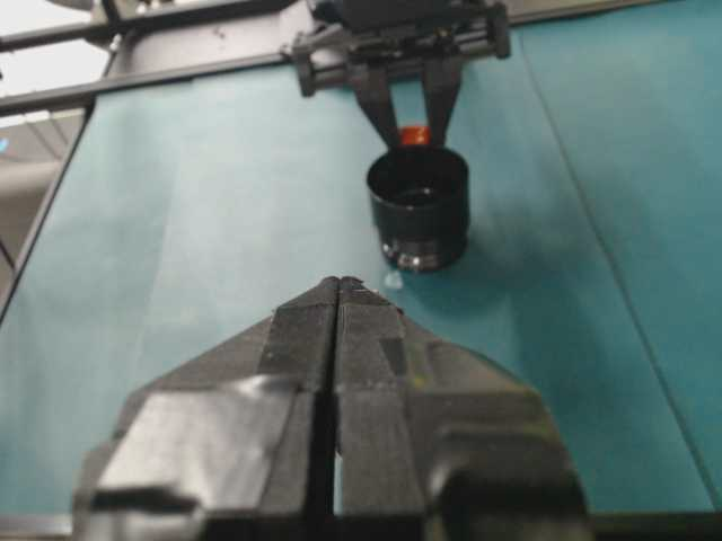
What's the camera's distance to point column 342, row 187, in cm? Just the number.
58.8
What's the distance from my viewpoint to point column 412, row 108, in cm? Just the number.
66.2
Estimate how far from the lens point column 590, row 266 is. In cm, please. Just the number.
48.4
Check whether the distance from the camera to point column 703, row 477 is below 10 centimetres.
no
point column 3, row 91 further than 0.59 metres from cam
yes
